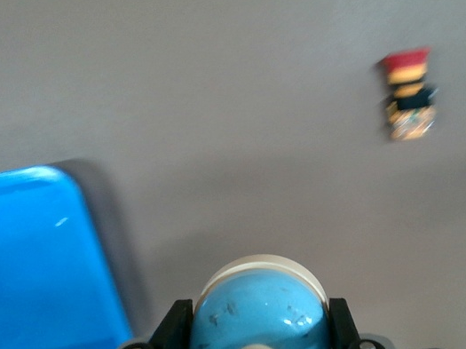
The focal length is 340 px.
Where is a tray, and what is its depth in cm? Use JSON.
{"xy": [41, 267], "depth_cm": 38.0}
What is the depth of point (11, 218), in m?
0.365
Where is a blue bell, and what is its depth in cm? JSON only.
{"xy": [259, 328], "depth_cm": 12.3}
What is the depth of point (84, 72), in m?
0.332
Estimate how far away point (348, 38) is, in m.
0.324
